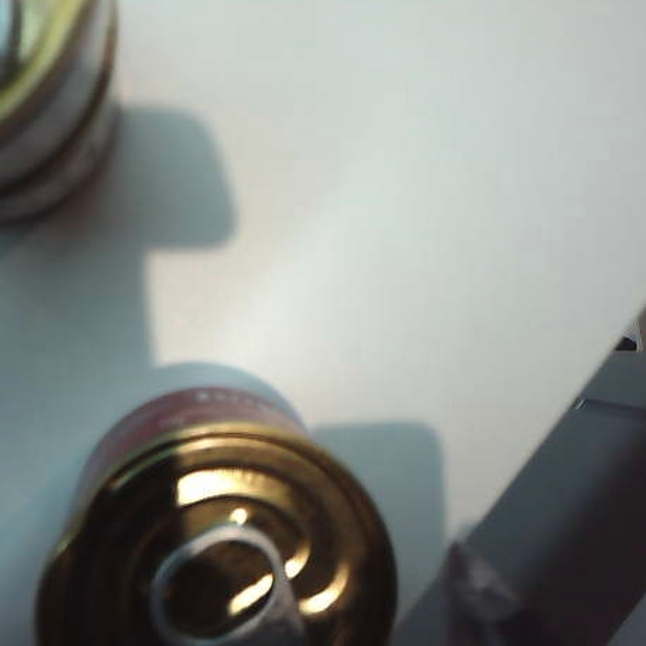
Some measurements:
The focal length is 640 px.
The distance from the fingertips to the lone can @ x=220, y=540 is 0.2 in.
